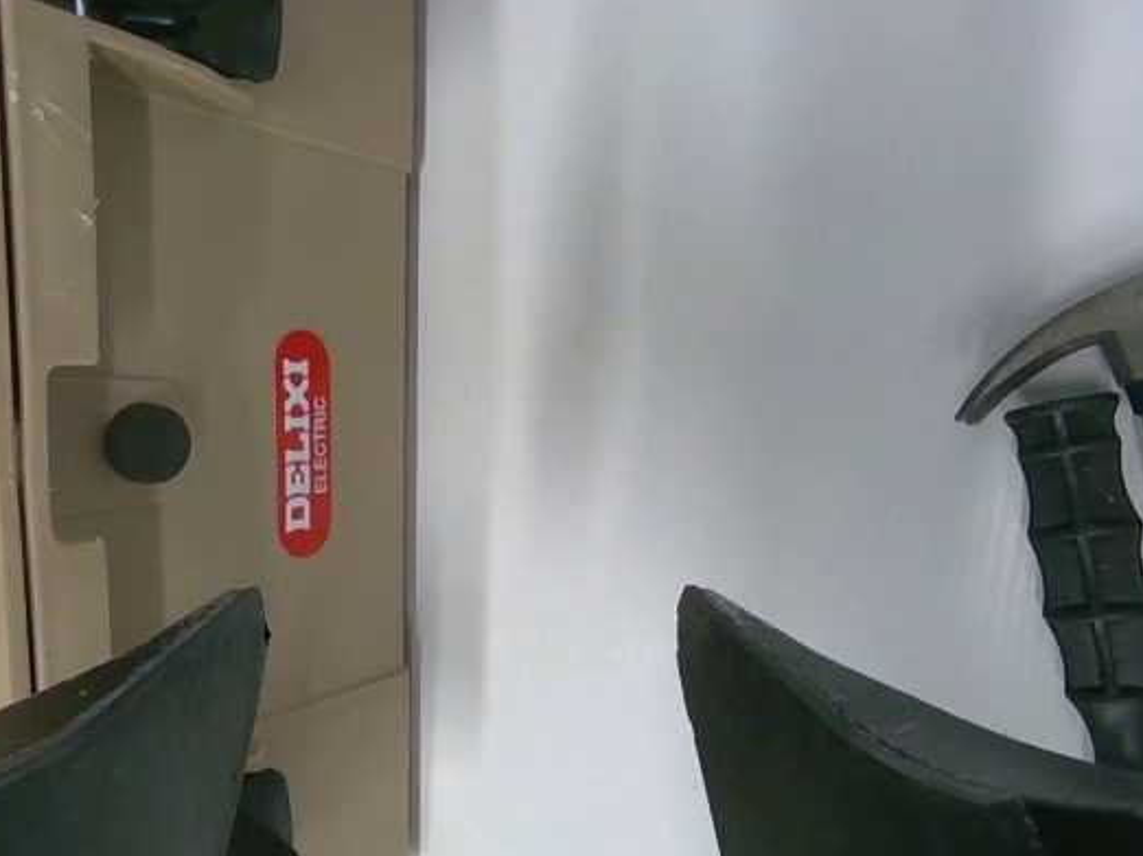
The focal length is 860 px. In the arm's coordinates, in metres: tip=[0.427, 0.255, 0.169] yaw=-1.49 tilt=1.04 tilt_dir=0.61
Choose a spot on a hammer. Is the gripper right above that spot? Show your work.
Hammer: pixel (1078, 506)
Where the gripper would land: (780, 549)
Gap right in the image ≈ 0.075 m
Gap up in the image ≈ 0.015 m
Image right, in the arm's axes = (cos(yaw), sin(yaw)) = (cos(-1.49), sin(-1.49)) = (0.081, -0.997)
Image up, in the arm's axes = (-sin(yaw), cos(yaw)) = (0.997, 0.081)
Move = gap right × image right + gap up × image up = 0.075 × (0.081, -0.997) + 0.015 × (0.997, 0.081) = (0.021, -0.074) m
Target = tip + move = (0.427, 0.255) + (0.021, -0.074) = (0.448, 0.181) m
Distance to move = √(0.021² + (-0.074)²) = 0.077 m
Lined up (within 0.02 m)? 0.077 ≥ 0.02, so no
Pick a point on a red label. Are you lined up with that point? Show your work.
Red label: pixel (301, 445)
Where the gripper would land: (780, 549)
Gap right in the image ≈ -0.137 m
Gap up in the image ≈ 0.032 m
Image right, in the arm's axes = (cos(yaw), sin(yaw)) = (cos(-1.49), sin(-1.49)) = (0.081, -0.997)
Image up, in the arm's axes = (-sin(yaw), cos(yaw)) = (0.997, 0.081)
Move = gap right × image right + gap up × image up = -0.137 × (0.081, -0.997) + 0.032 × (0.997, 0.081) = (0.021, 0.139) m
Target = tip + move = (0.427, 0.255) + (0.021, 0.139) = (0.448, 0.394) m
Distance to move = √(0.021² + 0.139²) = 0.141 m
Lined up (within 0.02 m)? 0.141 ≥ 0.02, so no
